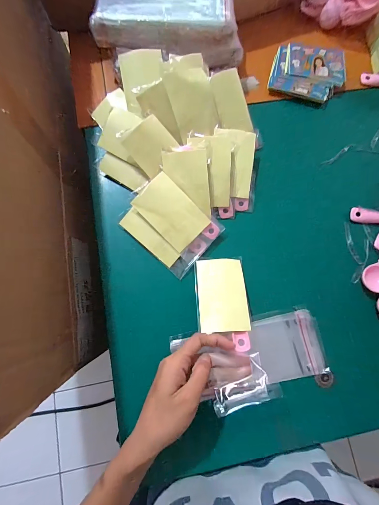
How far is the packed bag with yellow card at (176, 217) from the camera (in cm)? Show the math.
Opposite edges: (146, 186), (196, 237)
True size: about 9.6 cm
Size in pixels = sqrt((196 - 146)^2 + (237 - 186)^2) = 71 px
Focal length: about 240 px
Distance from the camera = focal length * true size / size in pixels = 240 * 9.6 / 71 = 32.5 cm
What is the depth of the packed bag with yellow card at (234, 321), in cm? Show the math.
Opposite edges: (208, 259), (243, 408)
True size: about 18.1 cm
Size in pixels = sqrt((243 - 208)^2 + (408 - 259)^2) = 153 px
Distance from the camera = focal length * true size / size in pixels = 240 * 18.1 / 153 = 28.4 cm
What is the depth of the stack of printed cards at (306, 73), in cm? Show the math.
Opposite edges: (272, 62), (346, 80)
True size: about 12.0 cm
Size in pixels = sqrt((346 - 272)^2 + (80 - 62)^2) = 76 px
Distance from the camera = focal length * true size / size in pixels = 240 * 12.0 / 76 = 37.9 cm
